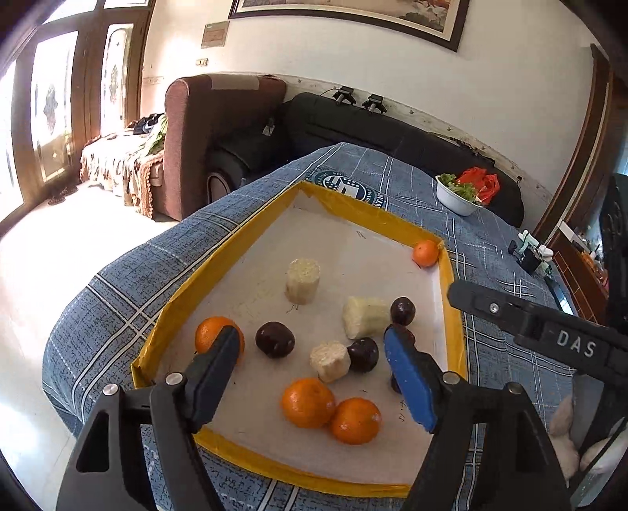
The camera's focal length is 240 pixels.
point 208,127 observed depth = 1088mm
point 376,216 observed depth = 333mm
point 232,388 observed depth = 151mm
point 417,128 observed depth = 1355mm
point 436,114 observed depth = 1311mm
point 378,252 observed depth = 319mm
